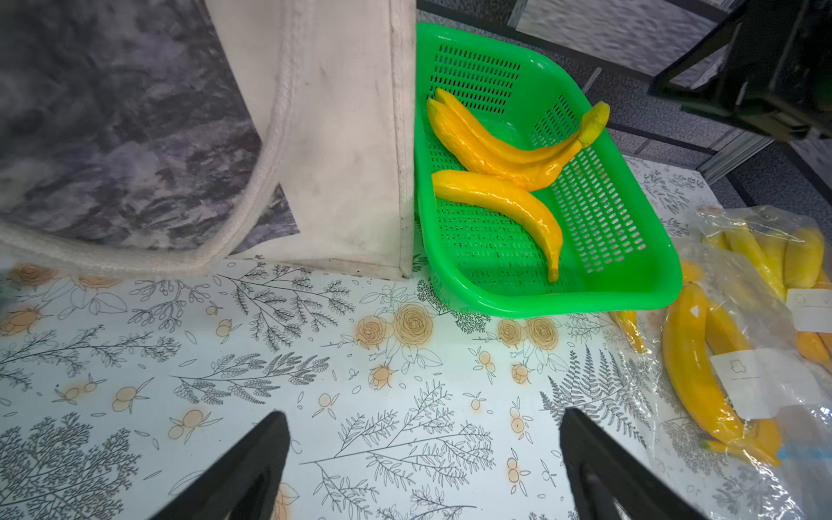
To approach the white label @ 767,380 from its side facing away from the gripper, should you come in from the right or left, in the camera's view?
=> right
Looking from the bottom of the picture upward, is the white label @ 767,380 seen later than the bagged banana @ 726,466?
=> yes
